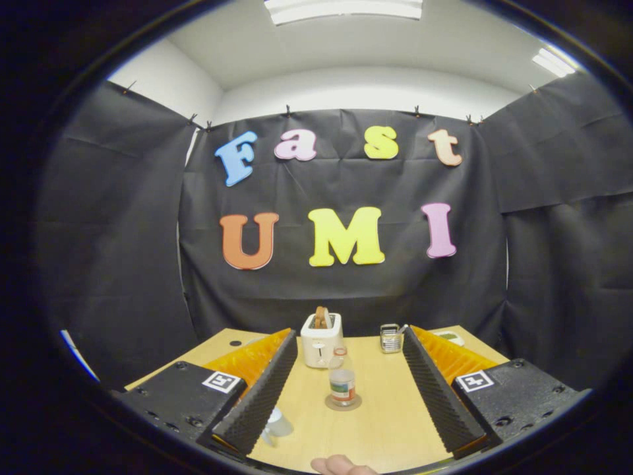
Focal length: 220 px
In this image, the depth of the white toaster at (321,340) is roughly 57.3 cm.
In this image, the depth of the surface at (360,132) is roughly 106.1 cm.
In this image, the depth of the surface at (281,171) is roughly 107.5 cm.
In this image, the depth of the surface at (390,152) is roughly 102.6 cm.
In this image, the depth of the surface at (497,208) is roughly 86.9 cm.
